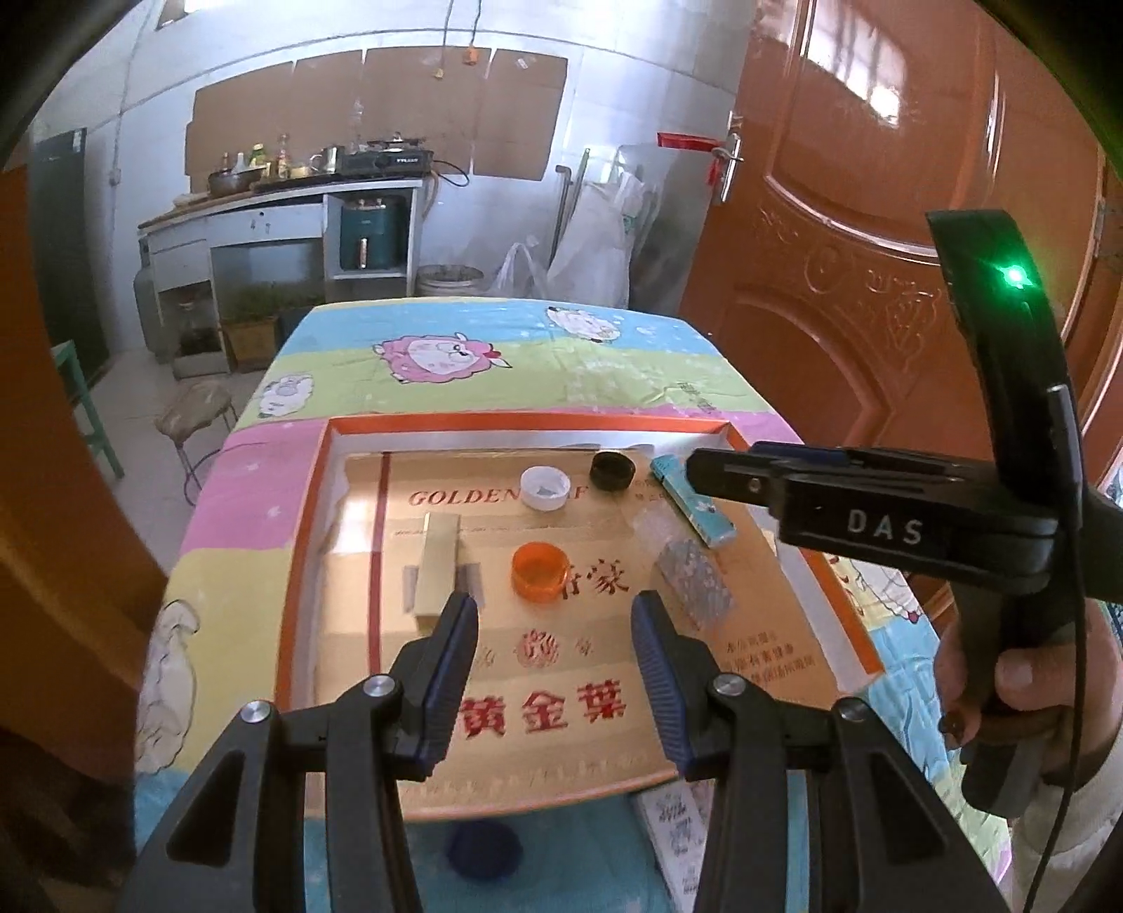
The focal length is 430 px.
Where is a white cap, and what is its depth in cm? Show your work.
Position in the image: (544, 486)
Endpoints: (520, 488), (570, 488)
Size in pixels = 570 - 520 = 50 px
Real size ≈ 3.1 cm
Distance from the camera = focal length * real size / size in pixels = 430 * 3.1 / 50 = 26.7 cm
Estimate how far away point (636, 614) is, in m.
0.113
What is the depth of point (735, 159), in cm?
68.6
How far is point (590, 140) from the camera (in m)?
1.495
